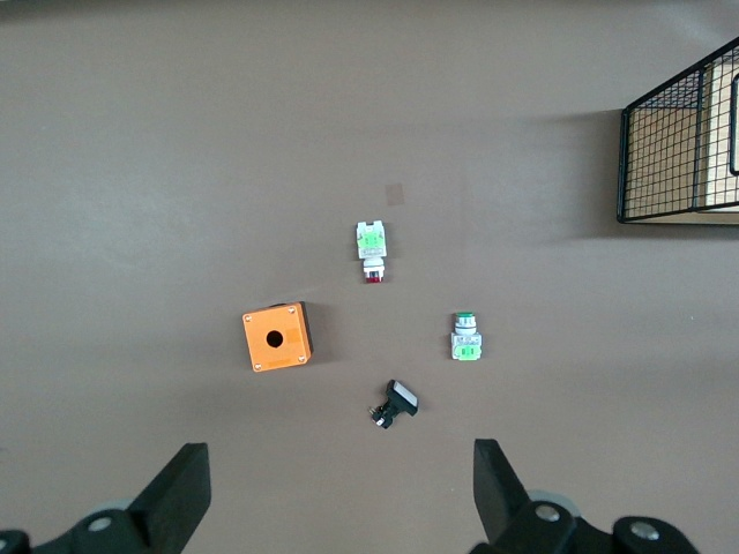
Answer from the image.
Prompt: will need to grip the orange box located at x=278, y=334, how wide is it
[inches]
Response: Around 3.1 in

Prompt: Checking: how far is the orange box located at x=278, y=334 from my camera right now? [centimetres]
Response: Around 58.1 cm

